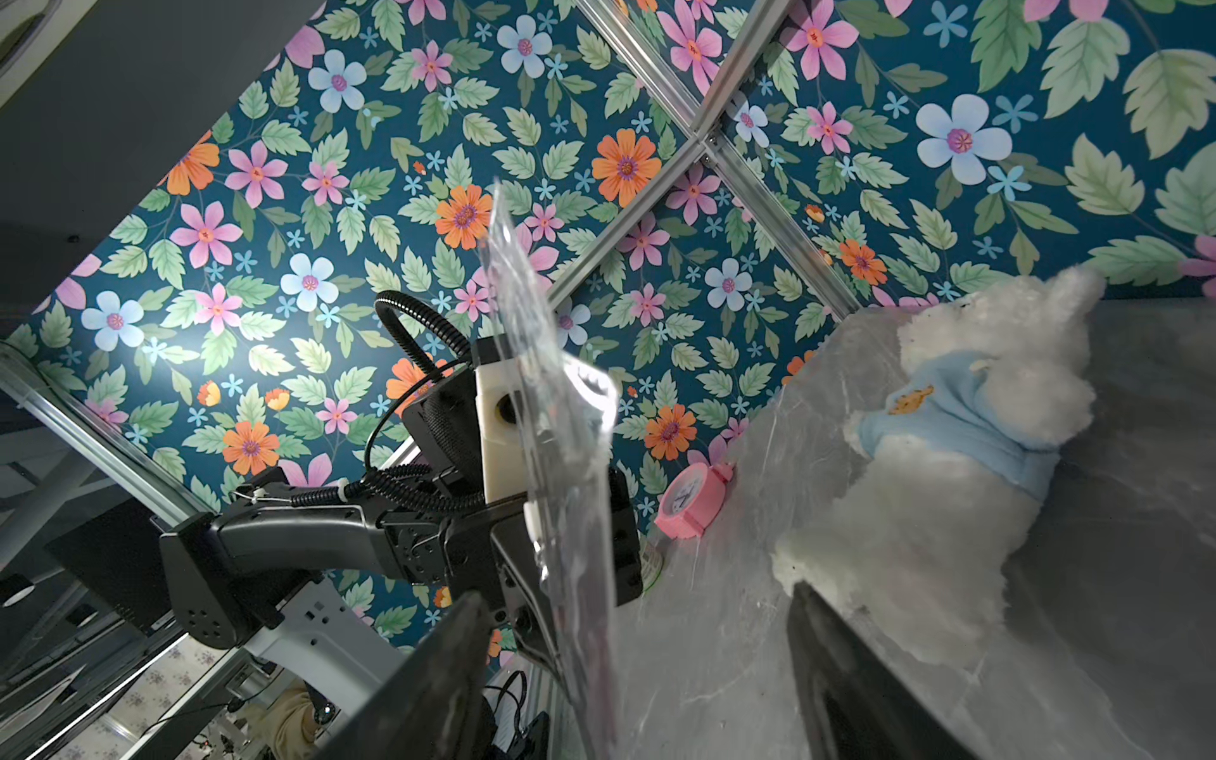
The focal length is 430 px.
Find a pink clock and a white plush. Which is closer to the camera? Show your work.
Pink clock: at (691, 501), depth ≈ 61.5 cm
White plush: at (954, 474), depth ≈ 27.7 cm
Depths: 27.7 < 61.5
Closer to the camera: white plush
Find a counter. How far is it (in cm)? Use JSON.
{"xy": [1118, 593], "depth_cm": 24.3}
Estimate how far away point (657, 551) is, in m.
0.658
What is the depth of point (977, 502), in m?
0.260
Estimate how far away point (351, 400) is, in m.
0.737
